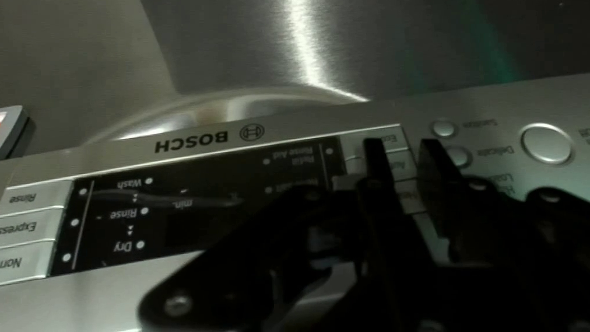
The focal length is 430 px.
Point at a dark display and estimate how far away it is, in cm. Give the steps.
Pixel: (148, 213)
Opposite edges: (62, 228), (330, 180)
Size in the image = sqrt((330 - 62)^2 + (228 - 180)^2) = 272 px
Physical size ≈ 11.1 cm
Distance from the camera = focal length * physical size / size in the image = 430 * 11.1 / 272 = 17.5 cm
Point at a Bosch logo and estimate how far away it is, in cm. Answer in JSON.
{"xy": [252, 132], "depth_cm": 20.0}
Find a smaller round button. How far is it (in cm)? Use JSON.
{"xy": [443, 128], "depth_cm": 19.6}
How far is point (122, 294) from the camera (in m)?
0.156
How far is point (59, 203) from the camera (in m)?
0.182
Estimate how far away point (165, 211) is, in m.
0.177
